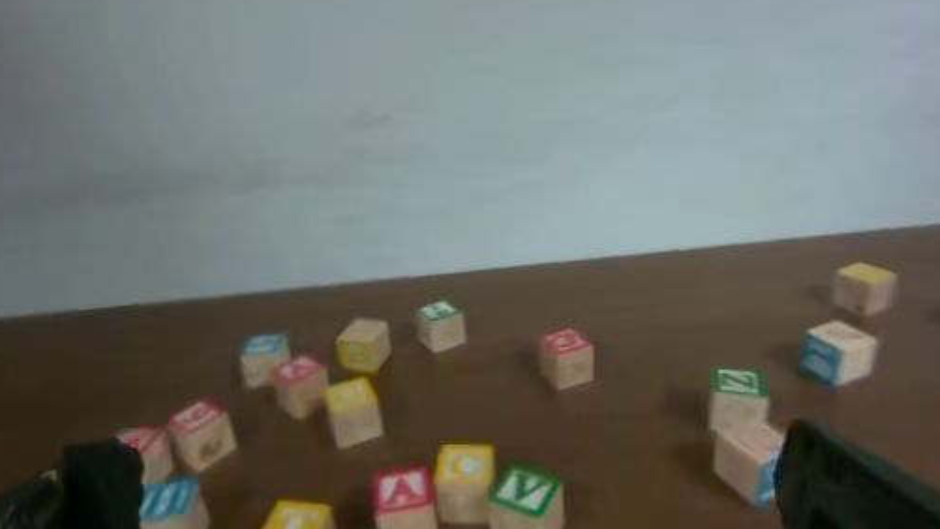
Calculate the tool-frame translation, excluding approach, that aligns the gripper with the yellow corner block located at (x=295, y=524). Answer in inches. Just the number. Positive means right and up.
[-2.9, -7.5]
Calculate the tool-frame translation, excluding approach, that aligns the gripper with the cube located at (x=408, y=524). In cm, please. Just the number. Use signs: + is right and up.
[-1.6, -19.7]
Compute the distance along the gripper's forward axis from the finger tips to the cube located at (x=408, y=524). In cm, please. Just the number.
15.3
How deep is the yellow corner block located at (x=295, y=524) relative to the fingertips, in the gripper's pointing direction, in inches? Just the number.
5.8
